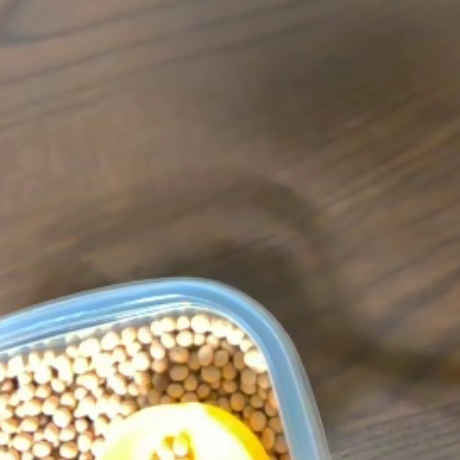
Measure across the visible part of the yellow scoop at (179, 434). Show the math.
True size ≈ 5.0 cm
Edges: (109, 434), (252, 434)
Size in the image = 252 - 109 = 143 px
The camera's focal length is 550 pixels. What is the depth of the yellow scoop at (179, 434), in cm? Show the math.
Distance from the camera = focal length × true size / size in the image = 550 × 5.0 / 143 = 19.2 cm
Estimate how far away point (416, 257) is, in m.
0.247
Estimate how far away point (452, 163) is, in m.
0.256
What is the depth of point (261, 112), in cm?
28.5
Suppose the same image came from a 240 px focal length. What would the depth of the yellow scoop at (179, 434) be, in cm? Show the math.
Distance from the camera = focal length × true size / size in the image = 240 × 5.0 / 143 = 8.4 cm
